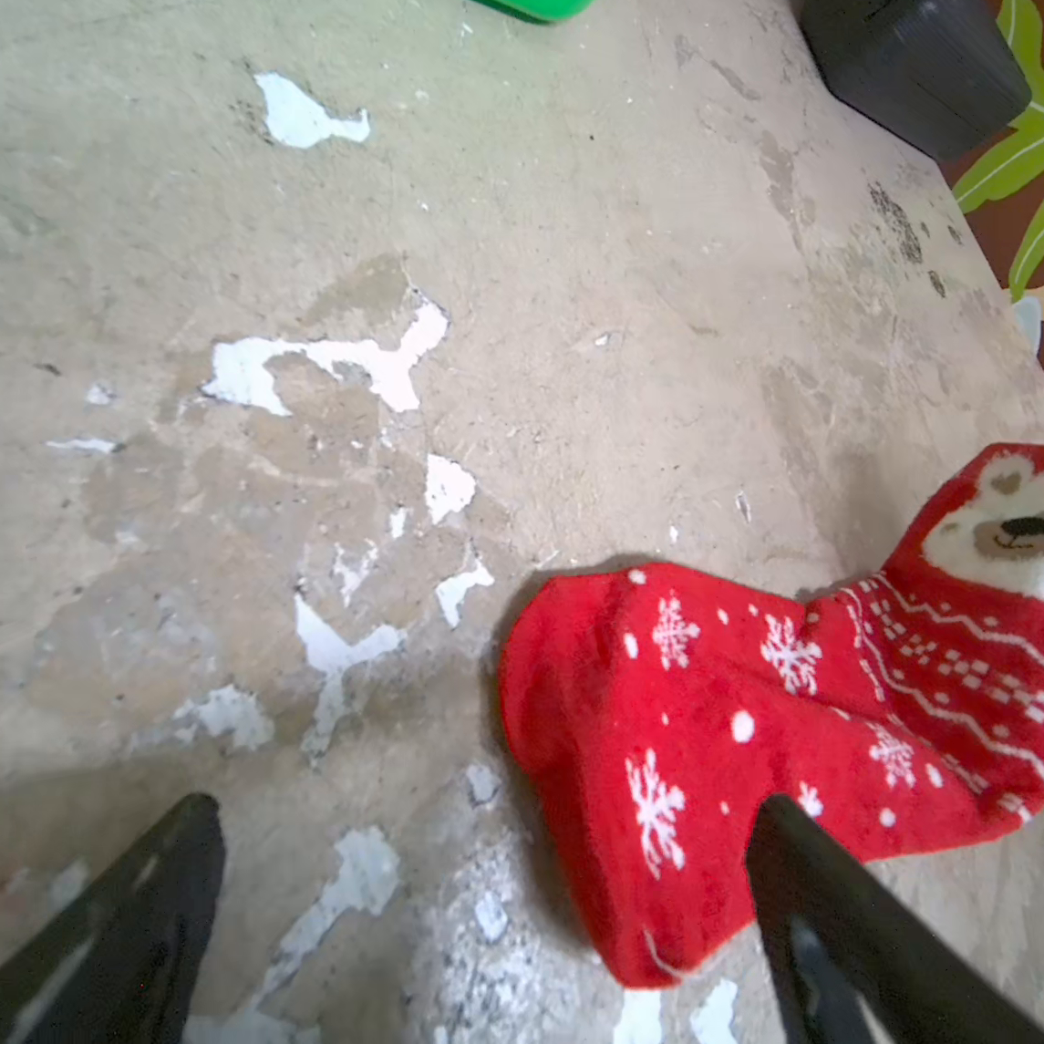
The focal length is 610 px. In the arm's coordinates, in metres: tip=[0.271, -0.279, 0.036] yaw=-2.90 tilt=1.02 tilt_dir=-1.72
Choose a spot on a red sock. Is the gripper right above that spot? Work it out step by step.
Red sock: at (904, 699)
Spot straight below the gripper: (422, 829)
Gap right in the picture ≈ 0.157 m
Gap up in the picture ≈ 0.029 m
Picture right, in the arm's axes = (cos(yaw), sin(yaw)) = (cos(-2.90), sin(-2.90)) = (-0.971, -0.239)
Picture up, in the arm's axes = (-sin(yaw), cos(yaw)) = (0.239, -0.971)
Move = gap right × picture right + gap up × picture up = 0.157 × (-0.971, -0.239) + 0.029 × (0.239, -0.971) = (-0.146, -0.066) m
New position = tip + move = (0.271, -0.279) + (-0.146, -0.066) = (0.125, -0.345) m
Distance to move = √((-0.146)² + (-0.066)²) = 0.160 m
Lined up (within 0.02 m)? 0.160 ≥ 0.02, so no
